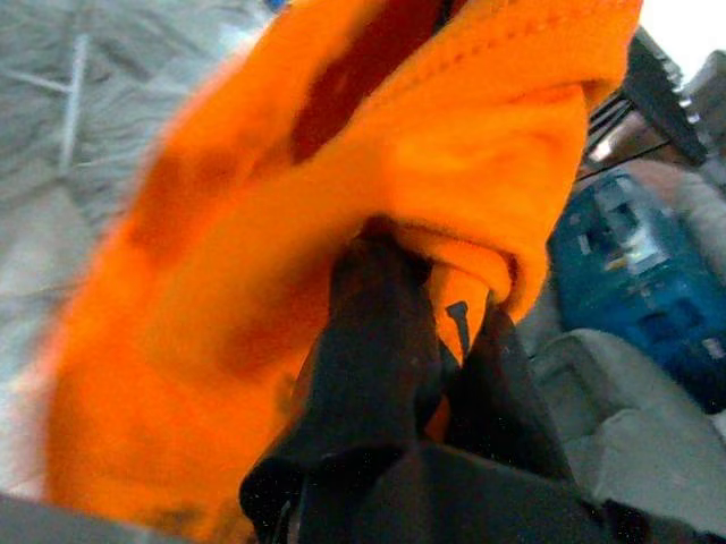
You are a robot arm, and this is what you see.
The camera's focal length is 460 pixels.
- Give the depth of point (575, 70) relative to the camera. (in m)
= 0.071
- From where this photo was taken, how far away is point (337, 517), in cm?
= 6.4
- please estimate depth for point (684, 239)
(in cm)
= 95.2
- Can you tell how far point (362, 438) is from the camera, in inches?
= 2.7
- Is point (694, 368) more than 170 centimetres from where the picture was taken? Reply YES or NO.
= NO.
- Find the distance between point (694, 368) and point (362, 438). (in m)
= 0.942
